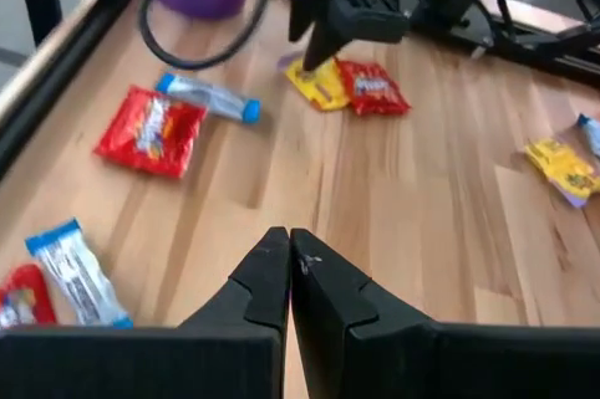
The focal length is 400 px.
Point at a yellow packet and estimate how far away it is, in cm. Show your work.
Location: (569, 173)
Endpoints: (539, 141), (590, 194)
Apparent span = √((590 − 539)² + (194 − 141)²) = 74 px
Actual span ≈ 7.1 cm
Depth = focal length × actual span ÷ apparent span = 400 × 7.1 ÷ 74 = 38.4 cm
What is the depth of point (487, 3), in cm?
55.0
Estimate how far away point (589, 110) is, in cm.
50.3
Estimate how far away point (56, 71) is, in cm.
33.5
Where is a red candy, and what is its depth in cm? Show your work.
Location: (146, 143)
Endpoints: (113, 119), (192, 147)
Apparent span = √((192 − 113)² + (147 − 119)²) = 84 px
Actual span ≈ 6.8 cm
Depth = focal length × actual span ÷ apparent span = 400 × 6.8 ÷ 84 = 32.4 cm
